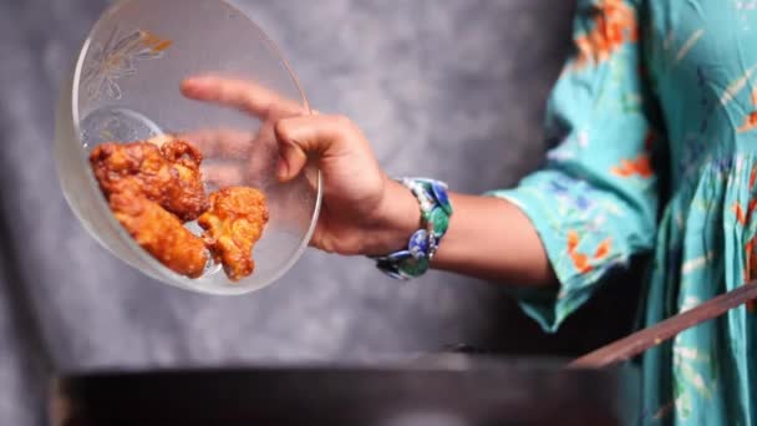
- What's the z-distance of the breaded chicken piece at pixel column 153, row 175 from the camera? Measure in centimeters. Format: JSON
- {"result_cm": 70}
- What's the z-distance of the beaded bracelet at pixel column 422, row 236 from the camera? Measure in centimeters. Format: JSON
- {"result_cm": 84}
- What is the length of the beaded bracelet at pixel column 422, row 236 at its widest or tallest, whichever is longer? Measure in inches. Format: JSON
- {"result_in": 3}
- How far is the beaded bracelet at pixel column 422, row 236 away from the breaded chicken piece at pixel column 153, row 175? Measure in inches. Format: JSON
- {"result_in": 8}
